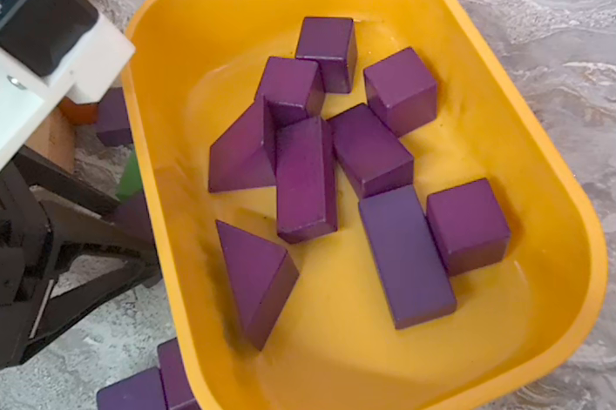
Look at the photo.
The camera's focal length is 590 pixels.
| the purple cube at (399, 79) aperture needed (mm) | 35 |
| depth of the purple bar at (306, 173) (mm) | 301 |
| range the purple cube at (399, 79) to the purple bar at (306, 173) (mm) | 67 |
